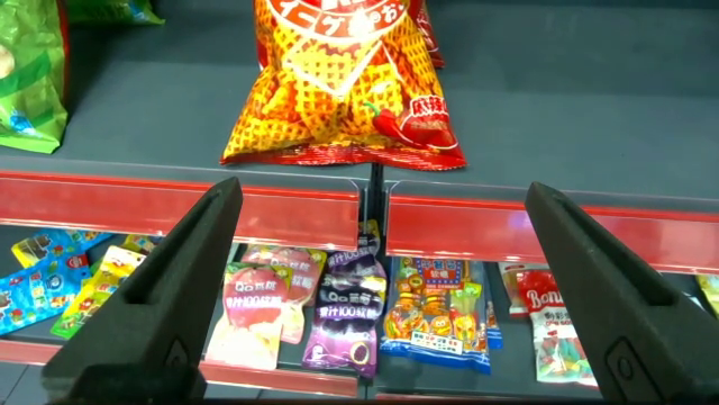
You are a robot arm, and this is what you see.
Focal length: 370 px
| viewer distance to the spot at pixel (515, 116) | 0.277 metres |
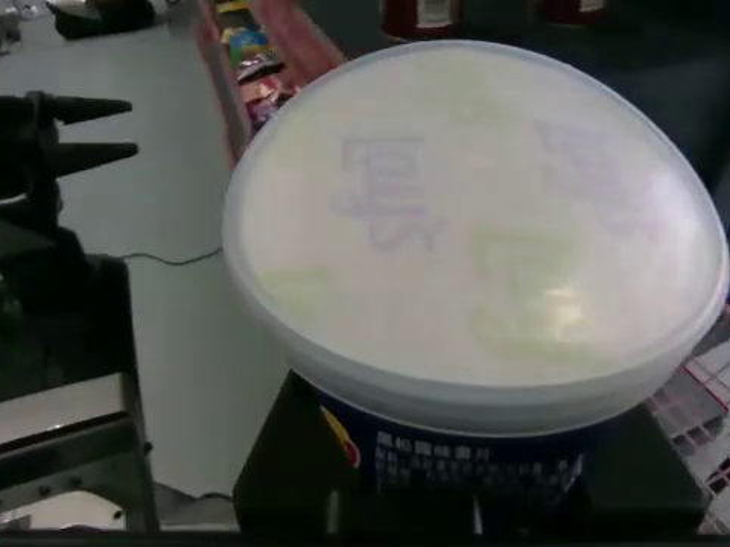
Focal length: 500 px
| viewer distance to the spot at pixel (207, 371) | 1.287 metres |
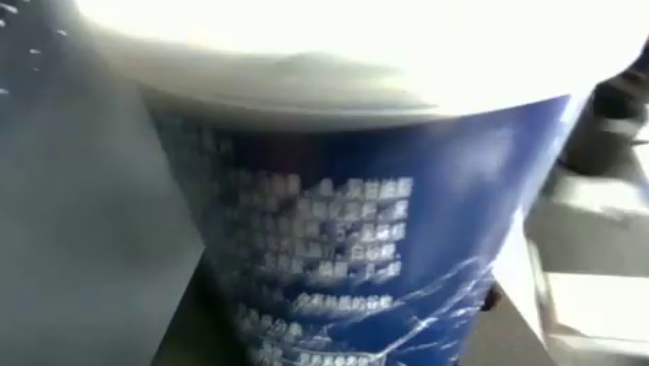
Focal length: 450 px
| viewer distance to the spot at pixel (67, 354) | 0.219 metres |
